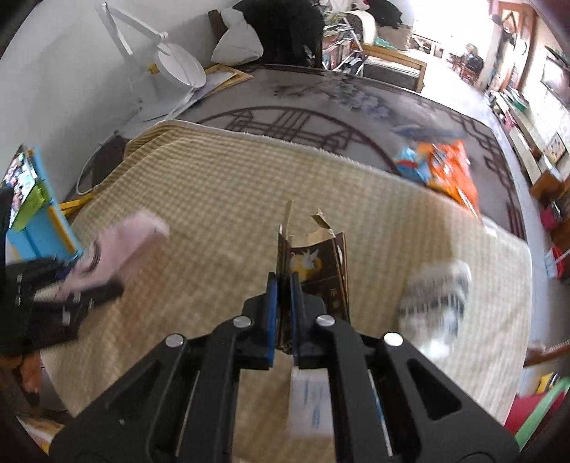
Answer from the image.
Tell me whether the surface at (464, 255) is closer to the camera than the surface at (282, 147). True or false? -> True
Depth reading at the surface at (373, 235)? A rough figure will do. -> 22 centimeters
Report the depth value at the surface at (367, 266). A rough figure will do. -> 20 centimeters
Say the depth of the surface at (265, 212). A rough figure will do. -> 24 centimeters
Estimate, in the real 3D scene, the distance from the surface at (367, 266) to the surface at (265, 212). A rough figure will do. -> 12 centimeters
